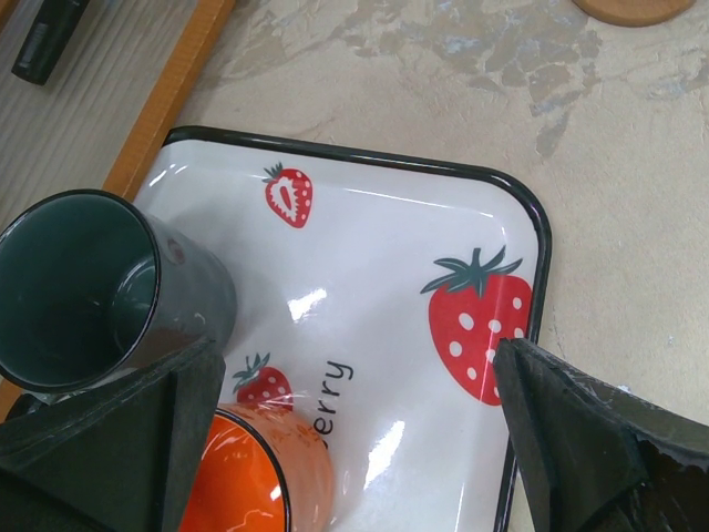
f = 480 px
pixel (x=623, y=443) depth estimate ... 3 in
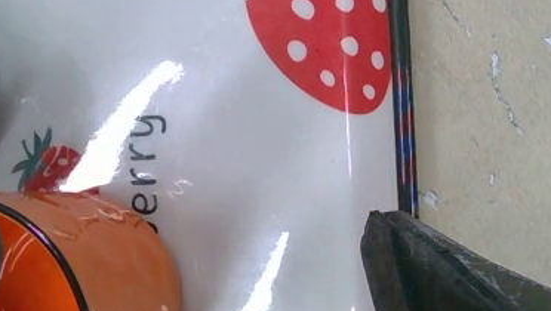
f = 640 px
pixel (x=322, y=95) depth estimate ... 10 in
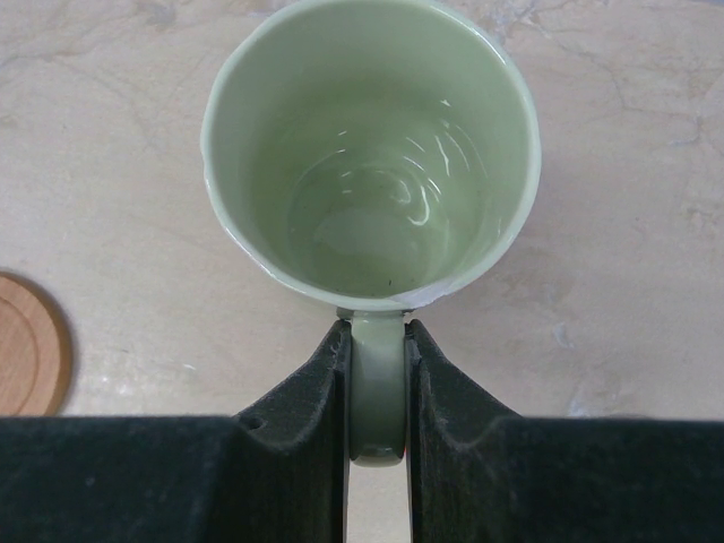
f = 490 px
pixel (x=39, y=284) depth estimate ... 9 in
